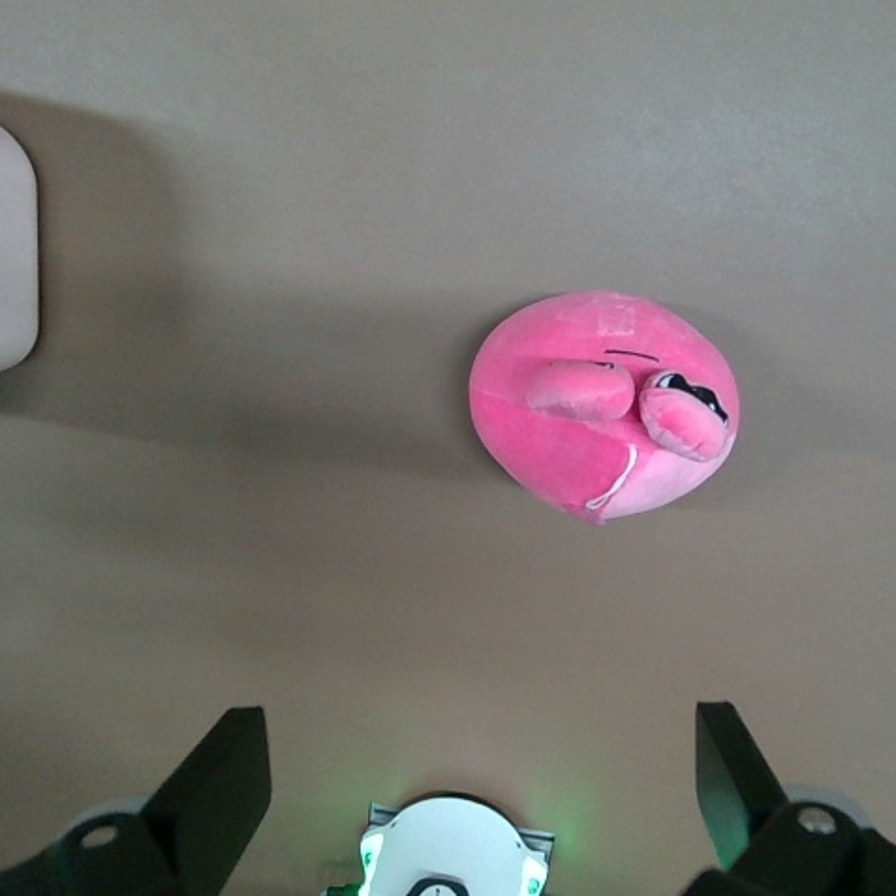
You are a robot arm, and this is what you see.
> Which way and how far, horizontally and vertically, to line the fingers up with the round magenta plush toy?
Right: 2.0 inches, up: 2.5 inches
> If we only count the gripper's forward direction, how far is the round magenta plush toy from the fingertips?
About 9.2 inches
